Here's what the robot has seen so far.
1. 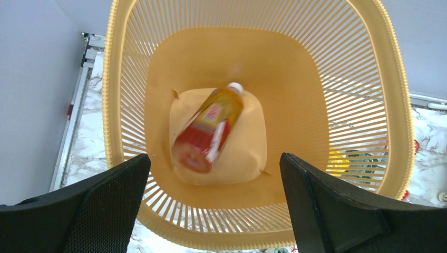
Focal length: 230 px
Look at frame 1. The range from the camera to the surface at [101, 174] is 10.4 centimeters.
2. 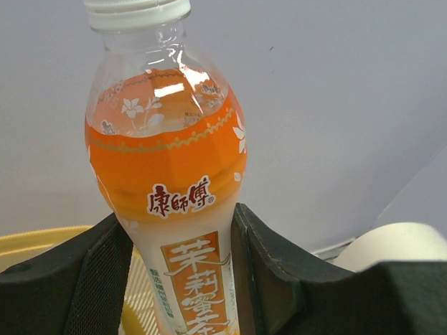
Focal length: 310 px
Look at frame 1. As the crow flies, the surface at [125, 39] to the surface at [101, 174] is 12.9 centimeters.
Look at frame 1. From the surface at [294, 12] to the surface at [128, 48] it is 18.7 centimeters.
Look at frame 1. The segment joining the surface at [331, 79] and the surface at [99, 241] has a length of 28.6 centimeters.
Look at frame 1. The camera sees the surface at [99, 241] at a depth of 8.5 centimeters.
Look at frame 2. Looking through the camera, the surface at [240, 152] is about 10.7 centimeters away.
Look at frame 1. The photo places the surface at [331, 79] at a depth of 28.3 centimeters.
